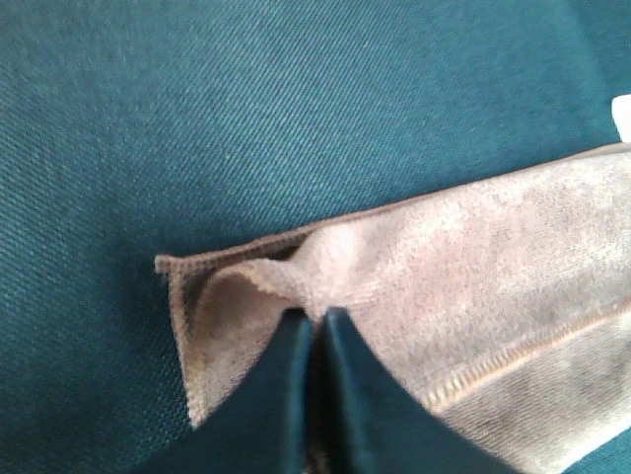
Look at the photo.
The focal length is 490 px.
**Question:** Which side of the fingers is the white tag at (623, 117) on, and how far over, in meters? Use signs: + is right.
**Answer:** 0.175

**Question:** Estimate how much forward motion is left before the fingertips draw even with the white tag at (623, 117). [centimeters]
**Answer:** 17.1

